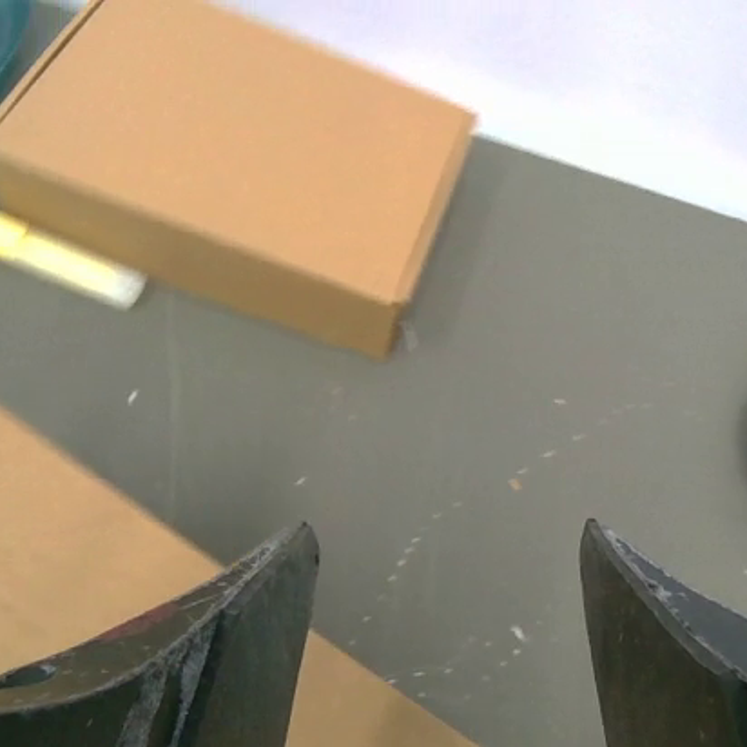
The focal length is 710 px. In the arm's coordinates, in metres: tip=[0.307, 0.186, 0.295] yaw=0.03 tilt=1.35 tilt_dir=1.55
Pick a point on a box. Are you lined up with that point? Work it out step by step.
Box: at (180, 136)
Going straight down, the gripper lands at: (343, 699)
Error right in the image ≈ -0.131 m
Error up in the image ≈ 0.317 m
Image right, in the arm's axes = (cos(yaw), sin(yaw)) = (cos(0.03), sin(0.03)) = (1.000, 0.030)
Image up, in the arm's axes = (-sin(yaw), cos(yaw)) = (-0.030, 1.000)
Move = error right × image right + error up × image up = -0.131 × (1.000, 0.030) + 0.317 × (-0.030, 1.000) = (-0.141, 0.313) m
Target = tip + move = (0.307, 0.186) + (-0.141, 0.313) = (0.166, 0.499) m
Distance to move = √((-0.141)² + 0.313²) = 0.343 m
Lined up (within 0.02 m)? 0.343 ≥ 0.02, so no
